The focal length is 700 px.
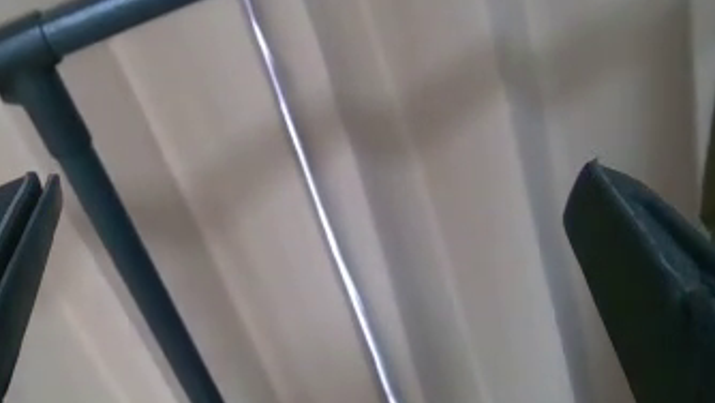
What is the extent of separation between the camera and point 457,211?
0.677 metres

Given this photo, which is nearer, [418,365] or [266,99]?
[266,99]

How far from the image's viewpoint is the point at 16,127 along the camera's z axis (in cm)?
52.0

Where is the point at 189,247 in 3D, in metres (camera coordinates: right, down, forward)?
(-0.153, 0.041, 0.616)

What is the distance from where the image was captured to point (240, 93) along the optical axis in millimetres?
561

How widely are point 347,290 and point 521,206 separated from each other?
0.612 ft

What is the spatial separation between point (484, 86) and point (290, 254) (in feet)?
0.741

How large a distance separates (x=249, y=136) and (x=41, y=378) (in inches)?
12.66

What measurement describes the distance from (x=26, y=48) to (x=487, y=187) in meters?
0.489

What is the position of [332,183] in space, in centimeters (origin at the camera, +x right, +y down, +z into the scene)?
(-2.4, -1.6, 62.3)

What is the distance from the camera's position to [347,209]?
64.1 cm

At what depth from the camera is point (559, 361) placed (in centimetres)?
80.6

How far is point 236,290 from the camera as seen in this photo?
0.650 m

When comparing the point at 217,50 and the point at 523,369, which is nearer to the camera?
the point at 217,50

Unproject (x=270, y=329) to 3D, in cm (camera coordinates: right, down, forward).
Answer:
(-8.7, 12.5, 68.2)

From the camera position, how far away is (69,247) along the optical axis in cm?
58.4

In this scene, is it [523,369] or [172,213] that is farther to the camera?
[523,369]

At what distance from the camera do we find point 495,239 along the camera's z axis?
0.710m

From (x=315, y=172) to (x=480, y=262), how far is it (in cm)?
20.5

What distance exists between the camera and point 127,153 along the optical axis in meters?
0.560

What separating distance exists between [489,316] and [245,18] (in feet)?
1.312
